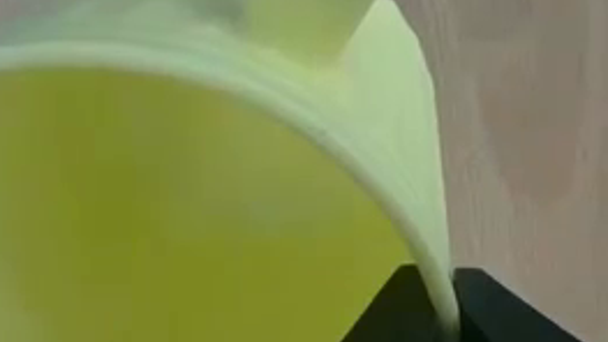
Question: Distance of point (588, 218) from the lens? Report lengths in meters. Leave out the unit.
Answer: 0.181

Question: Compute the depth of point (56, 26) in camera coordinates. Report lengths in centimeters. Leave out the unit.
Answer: 8.8

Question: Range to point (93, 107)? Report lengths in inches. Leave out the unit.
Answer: 5.3

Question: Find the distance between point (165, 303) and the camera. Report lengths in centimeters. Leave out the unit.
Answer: 14.4

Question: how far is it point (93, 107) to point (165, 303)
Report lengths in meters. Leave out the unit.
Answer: 0.038

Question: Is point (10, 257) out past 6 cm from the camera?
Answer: yes

